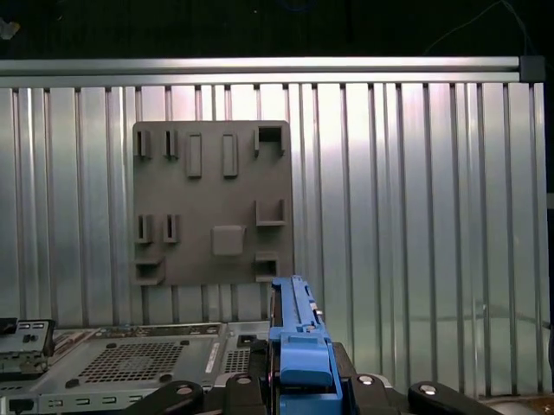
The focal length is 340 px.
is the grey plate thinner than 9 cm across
No.
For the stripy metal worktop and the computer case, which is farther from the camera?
stripy metal worktop
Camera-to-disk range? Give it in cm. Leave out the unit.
12.6
